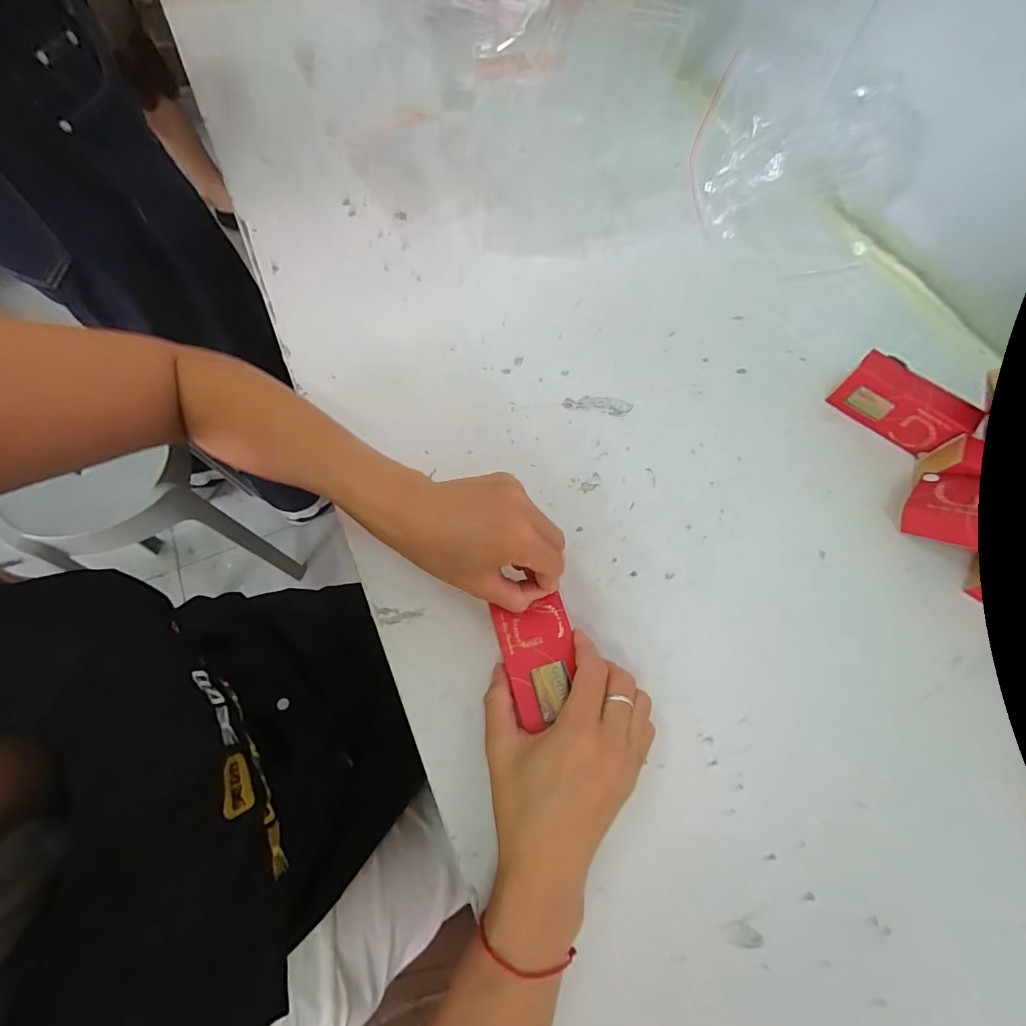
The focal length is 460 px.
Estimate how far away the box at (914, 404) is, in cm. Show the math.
Edge pixels: (859, 364), (973, 432)
True size ≈ 12.4 cm
Size in pixels = √((973 - 859)² + (432 - 364)²) = 133 px
Distance = focal length × true size / size in pixels = 460 × 12.4 / 133 = 42.9 cm
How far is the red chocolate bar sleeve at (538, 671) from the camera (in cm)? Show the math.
Edge pixels: (500, 607), (530, 734)
True size ≈ 8.7 cm
Size in pixels = √((530 - 500)² + (734 - 607)²) = 130 px
Distance = focal length × true size / size in pixels = 460 × 8.7 / 130 = 30.8 cm
